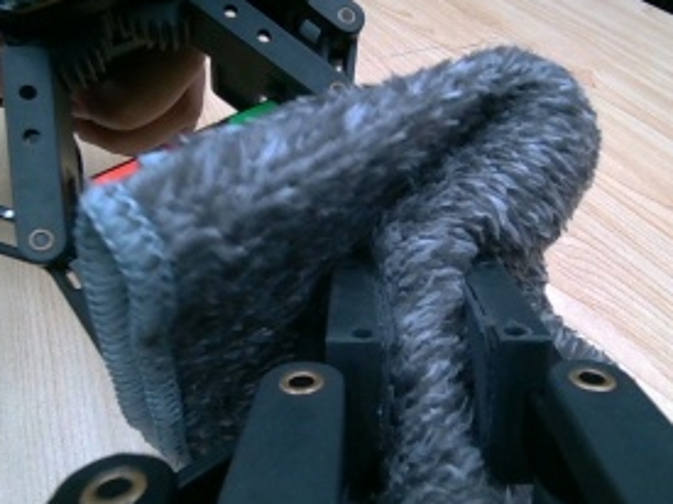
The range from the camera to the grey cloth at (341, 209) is 8.5 centimetres.
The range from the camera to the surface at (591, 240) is 26.6 centimetres.
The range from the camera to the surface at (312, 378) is 6.9 centimetres.
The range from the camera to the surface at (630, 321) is 22.9 centimetres.
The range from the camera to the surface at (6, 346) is 21.9 centimetres.
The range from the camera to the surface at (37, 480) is 18.1 centimetres.
